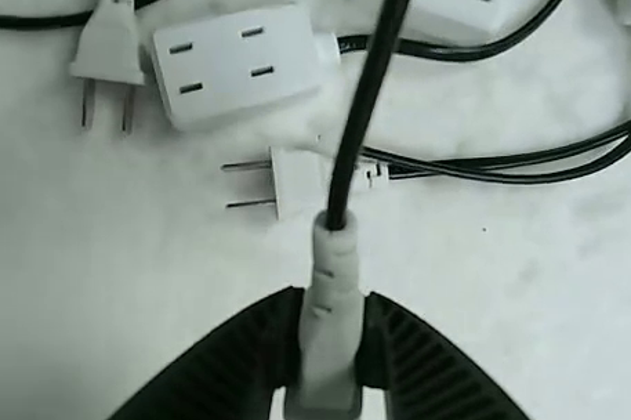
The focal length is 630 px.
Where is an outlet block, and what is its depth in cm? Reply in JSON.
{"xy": [238, 61], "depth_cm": 18.7}
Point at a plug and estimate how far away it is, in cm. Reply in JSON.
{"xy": [322, 383], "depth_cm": 12.4}
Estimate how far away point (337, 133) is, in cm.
20.6
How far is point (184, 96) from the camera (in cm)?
18.6
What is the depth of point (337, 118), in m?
0.207
